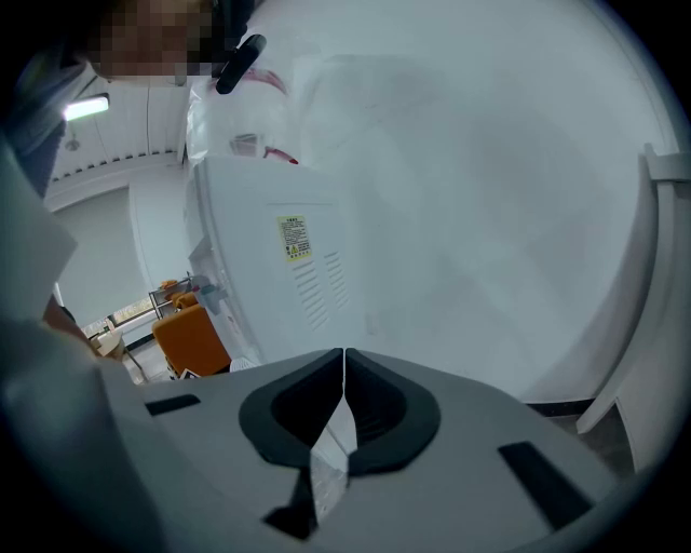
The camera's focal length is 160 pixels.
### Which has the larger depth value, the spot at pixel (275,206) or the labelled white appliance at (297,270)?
The labelled white appliance at (297,270).

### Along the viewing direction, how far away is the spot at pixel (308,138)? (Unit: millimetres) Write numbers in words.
Four hundred nine millimetres.

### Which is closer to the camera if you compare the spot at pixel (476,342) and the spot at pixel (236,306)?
The spot at pixel (236,306).

